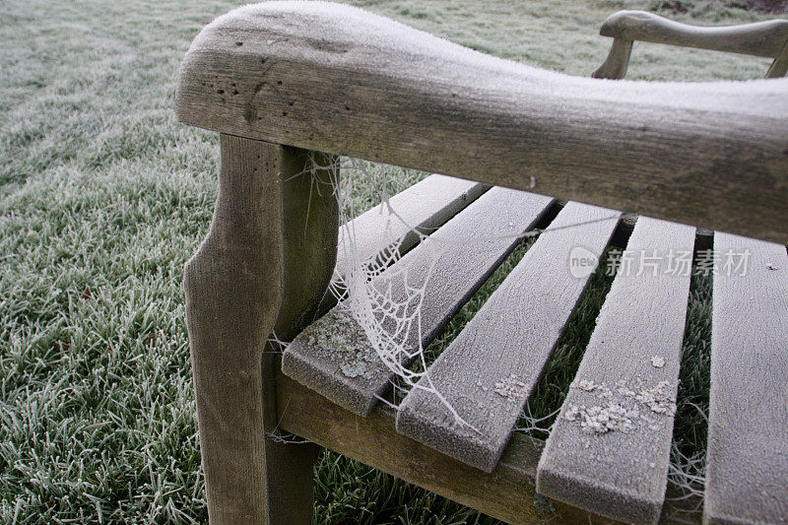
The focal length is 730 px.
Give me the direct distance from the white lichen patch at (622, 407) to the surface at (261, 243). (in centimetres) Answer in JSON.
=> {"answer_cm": 21.8}
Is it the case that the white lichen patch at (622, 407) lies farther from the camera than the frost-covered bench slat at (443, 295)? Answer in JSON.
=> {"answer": false}
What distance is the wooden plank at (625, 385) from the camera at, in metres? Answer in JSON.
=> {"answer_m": 0.426}
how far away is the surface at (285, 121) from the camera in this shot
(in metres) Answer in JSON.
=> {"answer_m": 0.346}
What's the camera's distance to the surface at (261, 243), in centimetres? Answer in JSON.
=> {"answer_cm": 38.4}
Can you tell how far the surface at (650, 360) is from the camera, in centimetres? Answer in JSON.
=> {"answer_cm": 44.9}
